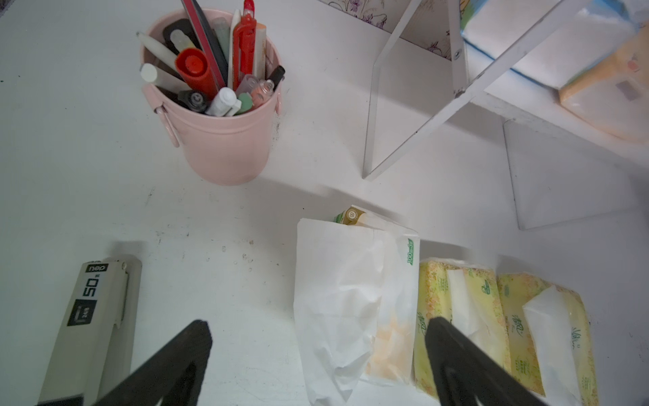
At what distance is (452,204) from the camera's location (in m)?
0.345

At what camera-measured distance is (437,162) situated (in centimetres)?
36.1

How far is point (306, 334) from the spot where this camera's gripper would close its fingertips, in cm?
8.3

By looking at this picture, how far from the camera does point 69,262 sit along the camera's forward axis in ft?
0.640

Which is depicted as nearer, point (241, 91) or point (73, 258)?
point (241, 91)

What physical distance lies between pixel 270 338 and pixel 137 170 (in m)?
0.207

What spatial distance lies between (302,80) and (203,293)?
0.284m

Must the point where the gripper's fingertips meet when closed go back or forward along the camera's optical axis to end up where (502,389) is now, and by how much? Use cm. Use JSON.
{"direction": "back", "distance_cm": 3.5}

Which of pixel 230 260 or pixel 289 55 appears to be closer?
pixel 230 260

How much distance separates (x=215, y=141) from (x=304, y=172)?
0.127 meters

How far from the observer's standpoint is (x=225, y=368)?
20.5 centimetres

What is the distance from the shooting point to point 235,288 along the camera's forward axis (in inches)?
8.89

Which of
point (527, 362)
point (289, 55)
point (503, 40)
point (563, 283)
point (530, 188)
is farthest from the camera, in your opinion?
point (530, 188)

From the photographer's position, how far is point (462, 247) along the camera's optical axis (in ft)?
1.070

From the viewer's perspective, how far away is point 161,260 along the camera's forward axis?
0.214m

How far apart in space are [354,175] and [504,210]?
0.270m

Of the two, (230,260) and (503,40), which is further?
(230,260)

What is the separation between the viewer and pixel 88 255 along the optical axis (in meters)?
0.200

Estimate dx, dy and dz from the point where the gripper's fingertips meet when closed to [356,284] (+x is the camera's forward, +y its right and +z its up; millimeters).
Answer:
(116, 33, -23)

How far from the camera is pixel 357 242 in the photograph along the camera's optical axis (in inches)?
8.57

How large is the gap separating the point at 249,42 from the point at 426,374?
1.051 feet

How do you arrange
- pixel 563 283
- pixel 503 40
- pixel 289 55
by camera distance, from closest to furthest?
1. pixel 503 40
2. pixel 289 55
3. pixel 563 283

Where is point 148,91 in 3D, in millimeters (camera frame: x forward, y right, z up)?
(154, -116, 68)

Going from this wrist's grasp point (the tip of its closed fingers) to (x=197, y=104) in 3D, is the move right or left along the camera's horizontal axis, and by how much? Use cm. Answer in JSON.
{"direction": "left", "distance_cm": 7.3}

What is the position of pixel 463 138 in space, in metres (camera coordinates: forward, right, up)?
(0.398, 0.251, 0.102)

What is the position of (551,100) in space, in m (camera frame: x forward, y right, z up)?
(0.188, 0.192, 0.077)
